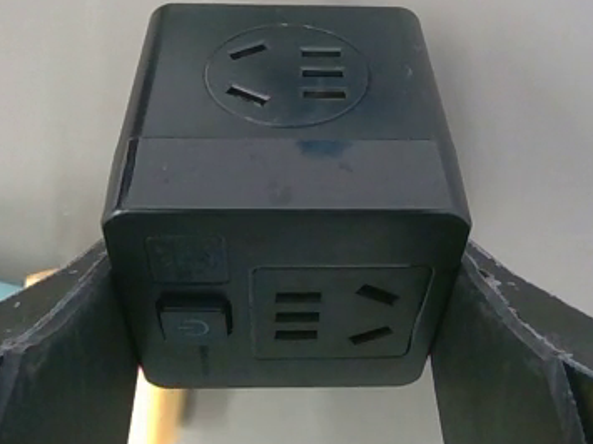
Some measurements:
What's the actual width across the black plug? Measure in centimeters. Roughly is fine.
about 6 centimetres
